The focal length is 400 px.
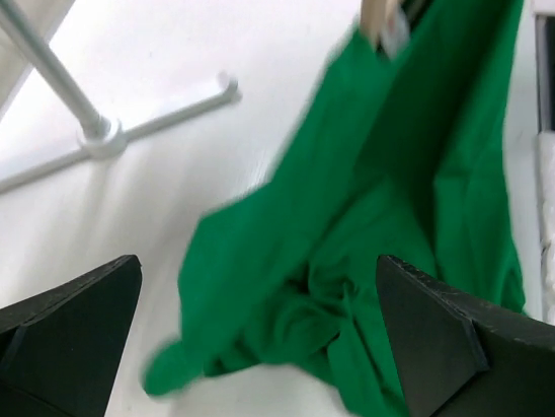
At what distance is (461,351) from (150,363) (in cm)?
35.7

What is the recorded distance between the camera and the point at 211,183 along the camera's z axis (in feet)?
1.582

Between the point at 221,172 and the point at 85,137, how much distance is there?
176mm

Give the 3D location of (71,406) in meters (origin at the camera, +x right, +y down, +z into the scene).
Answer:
(-0.053, 0.050, 0.098)

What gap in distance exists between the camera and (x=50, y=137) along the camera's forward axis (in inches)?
20.90

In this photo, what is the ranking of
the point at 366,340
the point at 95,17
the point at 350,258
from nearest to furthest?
the point at 366,340, the point at 350,258, the point at 95,17

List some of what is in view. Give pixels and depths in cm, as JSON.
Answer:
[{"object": "t-shirt", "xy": [369, 205], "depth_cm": 43.0}]

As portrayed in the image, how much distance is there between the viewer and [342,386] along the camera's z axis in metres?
0.356

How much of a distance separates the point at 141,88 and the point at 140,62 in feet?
0.165

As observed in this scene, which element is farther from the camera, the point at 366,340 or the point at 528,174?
the point at 528,174

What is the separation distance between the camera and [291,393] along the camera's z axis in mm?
376

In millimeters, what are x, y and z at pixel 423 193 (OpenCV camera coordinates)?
(157, -16, 427)

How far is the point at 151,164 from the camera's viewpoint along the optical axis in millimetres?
500

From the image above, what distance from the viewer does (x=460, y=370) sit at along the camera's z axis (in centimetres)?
8.4

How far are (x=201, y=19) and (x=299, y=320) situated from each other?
0.477 metres

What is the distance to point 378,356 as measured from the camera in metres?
0.366

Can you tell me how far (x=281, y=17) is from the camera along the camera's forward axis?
59.7 centimetres

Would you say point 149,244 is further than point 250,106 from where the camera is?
No
